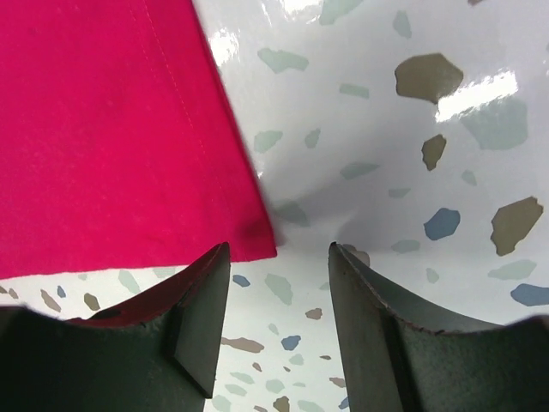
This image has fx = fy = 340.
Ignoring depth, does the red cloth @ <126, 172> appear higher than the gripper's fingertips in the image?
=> yes
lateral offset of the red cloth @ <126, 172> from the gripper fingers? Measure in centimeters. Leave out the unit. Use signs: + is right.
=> -7.3
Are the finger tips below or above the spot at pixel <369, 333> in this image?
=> above
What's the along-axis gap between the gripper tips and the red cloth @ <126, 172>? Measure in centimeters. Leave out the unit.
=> 3.6
